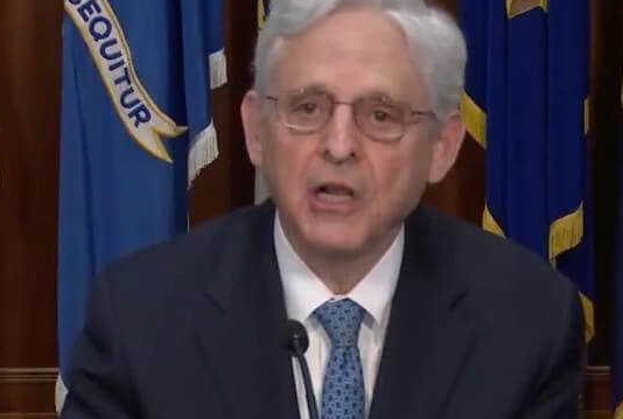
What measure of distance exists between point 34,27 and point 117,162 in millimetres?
986

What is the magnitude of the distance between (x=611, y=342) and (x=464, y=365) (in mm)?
3738

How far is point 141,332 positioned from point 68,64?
3.17 m

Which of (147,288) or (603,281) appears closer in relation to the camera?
(147,288)

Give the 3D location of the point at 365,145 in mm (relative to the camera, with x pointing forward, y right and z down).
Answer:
(3212, 69, -82)

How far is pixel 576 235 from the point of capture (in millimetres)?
6534

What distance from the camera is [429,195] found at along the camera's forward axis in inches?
293

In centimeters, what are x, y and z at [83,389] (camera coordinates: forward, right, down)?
(321, -29, 23)

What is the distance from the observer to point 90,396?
320 centimetres

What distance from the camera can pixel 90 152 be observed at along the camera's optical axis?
6.42m

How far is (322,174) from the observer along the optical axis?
10.5 feet

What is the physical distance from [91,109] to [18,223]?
3.83 ft

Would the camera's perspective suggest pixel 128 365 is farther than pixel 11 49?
No

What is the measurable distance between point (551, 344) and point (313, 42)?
524mm

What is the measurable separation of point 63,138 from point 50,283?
4.01ft

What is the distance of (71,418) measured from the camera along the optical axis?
316 centimetres

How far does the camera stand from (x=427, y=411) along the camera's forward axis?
10.6 ft

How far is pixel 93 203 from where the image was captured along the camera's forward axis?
6.46m

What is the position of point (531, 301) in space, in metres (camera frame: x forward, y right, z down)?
(3.44, 0.30, 0.13)

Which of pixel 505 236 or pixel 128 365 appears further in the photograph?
pixel 505 236

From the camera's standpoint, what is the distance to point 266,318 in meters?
3.32
